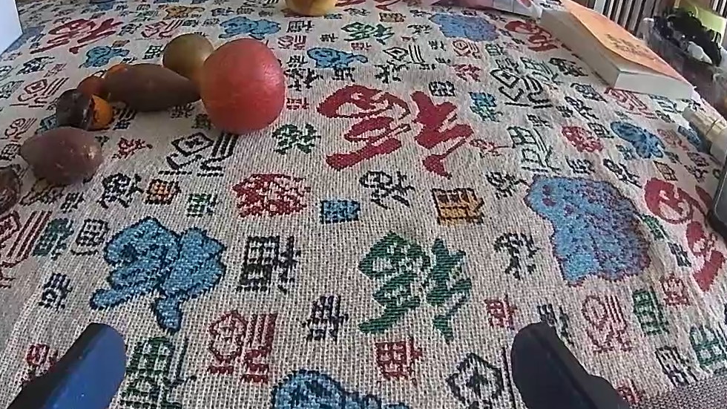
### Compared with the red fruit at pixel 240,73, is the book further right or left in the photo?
right

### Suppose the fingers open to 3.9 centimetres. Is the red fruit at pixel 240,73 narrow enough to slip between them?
no

